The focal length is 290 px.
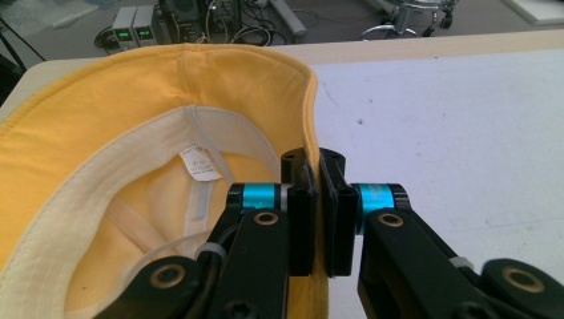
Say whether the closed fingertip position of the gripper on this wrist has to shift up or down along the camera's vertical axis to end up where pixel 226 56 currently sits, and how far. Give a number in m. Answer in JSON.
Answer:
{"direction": "up", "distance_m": 0.076}

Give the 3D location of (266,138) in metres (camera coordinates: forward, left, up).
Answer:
(0.190, 0.010, 0.013)

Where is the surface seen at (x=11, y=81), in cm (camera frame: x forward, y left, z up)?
(88.3, 83.4, 23.9)

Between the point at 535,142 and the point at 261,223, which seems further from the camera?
the point at 535,142

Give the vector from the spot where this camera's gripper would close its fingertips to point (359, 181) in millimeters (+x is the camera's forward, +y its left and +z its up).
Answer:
(119, -53, -10)

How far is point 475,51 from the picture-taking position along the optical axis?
0.358 m

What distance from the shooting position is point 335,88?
303 millimetres

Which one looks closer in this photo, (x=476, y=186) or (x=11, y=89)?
(x=476, y=186)

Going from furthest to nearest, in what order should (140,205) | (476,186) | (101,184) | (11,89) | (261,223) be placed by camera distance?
(11,89)
(476,186)
(140,205)
(101,184)
(261,223)

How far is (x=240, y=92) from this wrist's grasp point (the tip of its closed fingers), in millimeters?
104

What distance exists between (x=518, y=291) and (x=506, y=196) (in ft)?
0.725

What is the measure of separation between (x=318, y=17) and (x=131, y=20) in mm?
1006

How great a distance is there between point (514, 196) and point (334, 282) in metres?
0.162

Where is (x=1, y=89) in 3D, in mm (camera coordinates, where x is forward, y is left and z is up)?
(849, 829, 206)

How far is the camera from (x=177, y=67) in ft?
0.646

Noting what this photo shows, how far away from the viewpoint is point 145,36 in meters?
1.368

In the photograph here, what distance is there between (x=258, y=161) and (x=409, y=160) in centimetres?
13.1

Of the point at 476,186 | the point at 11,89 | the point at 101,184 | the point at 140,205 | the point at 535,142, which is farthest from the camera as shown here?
the point at 11,89

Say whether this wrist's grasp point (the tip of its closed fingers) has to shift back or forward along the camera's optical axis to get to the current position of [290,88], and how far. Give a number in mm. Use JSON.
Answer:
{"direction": "forward", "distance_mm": 58}

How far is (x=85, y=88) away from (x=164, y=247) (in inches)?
4.42

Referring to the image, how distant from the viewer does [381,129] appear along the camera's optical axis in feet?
0.877

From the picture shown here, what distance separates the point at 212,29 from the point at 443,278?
1.586 m

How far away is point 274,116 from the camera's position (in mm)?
182

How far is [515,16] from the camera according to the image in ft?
5.654

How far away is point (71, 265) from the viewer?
0.557ft

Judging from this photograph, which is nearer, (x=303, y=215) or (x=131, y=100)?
(x=303, y=215)

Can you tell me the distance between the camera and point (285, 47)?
1.247 ft
